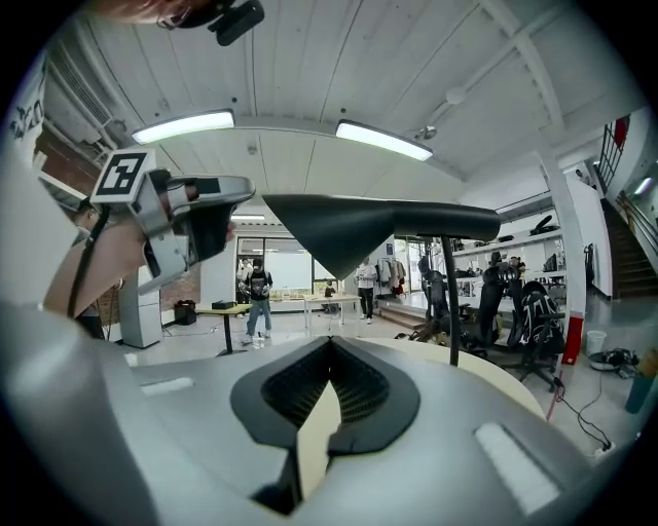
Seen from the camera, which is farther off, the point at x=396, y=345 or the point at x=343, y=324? the point at x=343, y=324
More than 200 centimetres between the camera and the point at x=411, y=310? yes
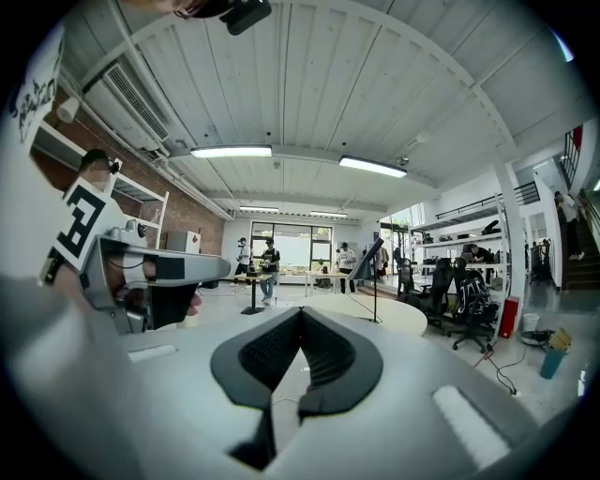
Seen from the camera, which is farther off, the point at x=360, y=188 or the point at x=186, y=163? the point at x=360, y=188
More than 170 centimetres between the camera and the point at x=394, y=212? yes
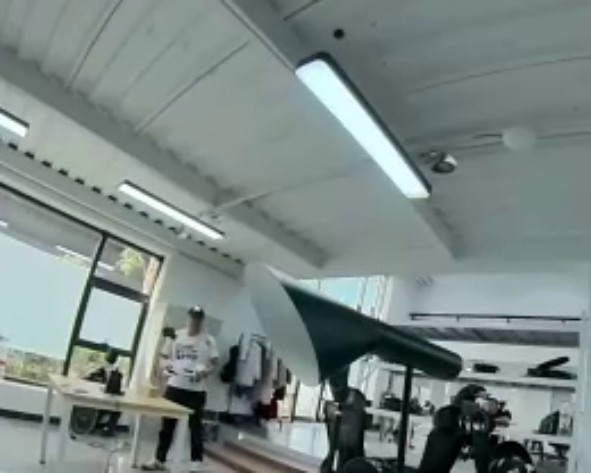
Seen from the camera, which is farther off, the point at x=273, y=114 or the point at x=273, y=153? the point at x=273, y=153
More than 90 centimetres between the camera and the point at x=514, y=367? yes
